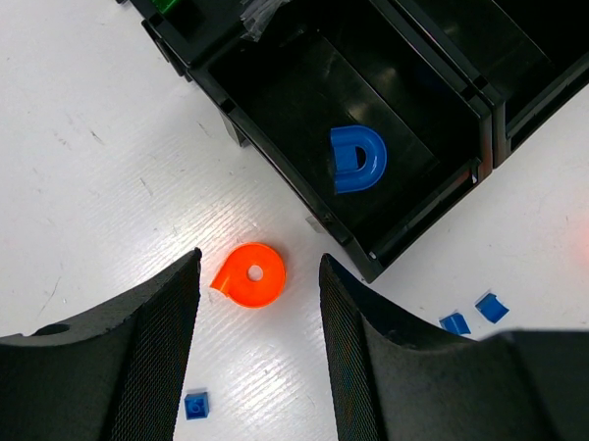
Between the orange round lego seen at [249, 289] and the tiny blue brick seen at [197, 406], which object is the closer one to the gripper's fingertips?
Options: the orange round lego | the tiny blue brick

the orange round lego

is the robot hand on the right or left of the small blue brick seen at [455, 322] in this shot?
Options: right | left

left

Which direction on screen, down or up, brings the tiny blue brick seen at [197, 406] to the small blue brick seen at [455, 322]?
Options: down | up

up

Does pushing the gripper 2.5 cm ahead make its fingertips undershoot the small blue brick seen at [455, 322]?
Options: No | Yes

Yes

